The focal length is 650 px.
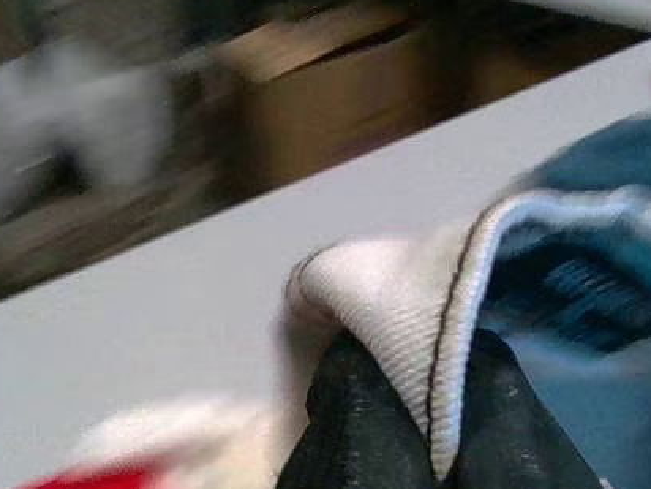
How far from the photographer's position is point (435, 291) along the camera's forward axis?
0.240 ft

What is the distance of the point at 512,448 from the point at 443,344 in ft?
0.04

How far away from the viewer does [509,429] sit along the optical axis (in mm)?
61

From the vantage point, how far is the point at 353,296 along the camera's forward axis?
0.261 feet

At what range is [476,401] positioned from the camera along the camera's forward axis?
6.5 cm

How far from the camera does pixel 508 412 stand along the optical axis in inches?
2.45

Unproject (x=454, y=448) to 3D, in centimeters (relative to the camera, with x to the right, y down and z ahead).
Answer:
(1.3, 2.1, 6.2)

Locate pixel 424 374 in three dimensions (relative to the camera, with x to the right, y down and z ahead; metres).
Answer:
(0.010, 0.014, 0.066)

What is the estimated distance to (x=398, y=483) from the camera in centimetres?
5.8

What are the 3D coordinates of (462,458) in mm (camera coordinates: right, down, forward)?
(13, 21, 61)

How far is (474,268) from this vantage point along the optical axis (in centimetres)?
7.2

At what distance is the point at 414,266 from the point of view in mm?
78

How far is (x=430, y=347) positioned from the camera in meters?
0.07
